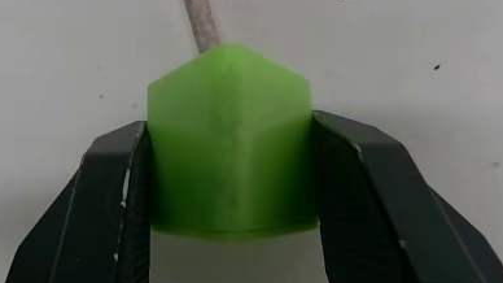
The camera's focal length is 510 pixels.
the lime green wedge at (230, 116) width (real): 1in.
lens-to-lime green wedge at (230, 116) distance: 3in.
